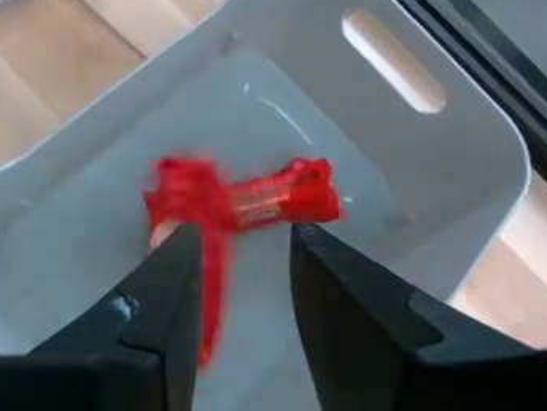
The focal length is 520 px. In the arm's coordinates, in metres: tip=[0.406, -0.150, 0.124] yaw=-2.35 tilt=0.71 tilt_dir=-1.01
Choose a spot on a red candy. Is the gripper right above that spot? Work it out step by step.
Red candy: at (291, 196)
Spot straight below the gripper: (178, 299)
Gap right in the image ~ 0.047 m
Gap up in the image ~ 0.042 m
Image right, in the arm's axes = (cos(yaw), sin(yaw)) = (cos(-2.35), sin(-2.35)) = (-0.703, -0.711)
Image up, in the arm's axes = (-sin(yaw), cos(yaw)) = (0.711, -0.703)
Move = gap right * image right + gap up * image up = 0.047 * (-0.703, -0.711) + 0.042 * (0.711, -0.703) = (-0.003, -0.063) m
Target = tip + move = (0.406, -0.150) + (-0.003, -0.063) = (0.403, -0.213) m
Length of the move = sqrt((-0.003)**2 + (-0.063)**2) = 0.063 m
Lined up (within 0.02 m)? 0.063 >= 0.02, so no
